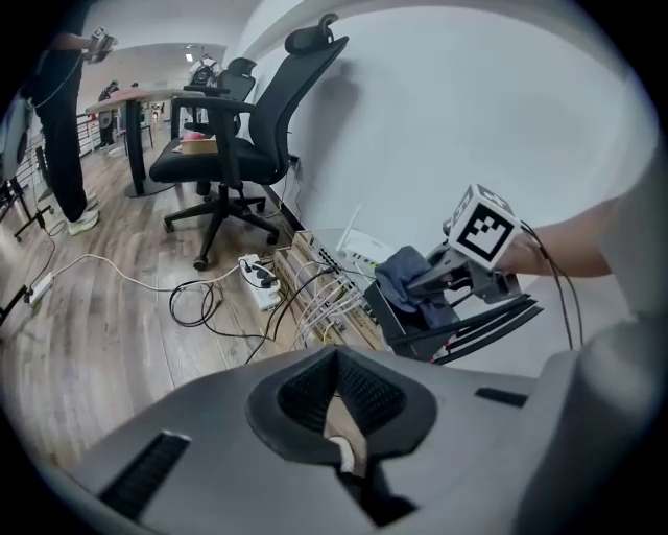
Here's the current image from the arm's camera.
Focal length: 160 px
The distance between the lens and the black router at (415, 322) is 26.2 cm.
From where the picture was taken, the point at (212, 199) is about 83.5 cm away.
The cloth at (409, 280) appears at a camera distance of 25.3 cm.
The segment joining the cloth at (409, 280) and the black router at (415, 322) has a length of 8.2 cm.
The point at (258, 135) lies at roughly 57.4 cm from the camera.
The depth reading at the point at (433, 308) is 25.2 cm.
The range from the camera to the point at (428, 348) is 24.4 cm.
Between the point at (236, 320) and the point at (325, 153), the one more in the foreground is the point at (236, 320).
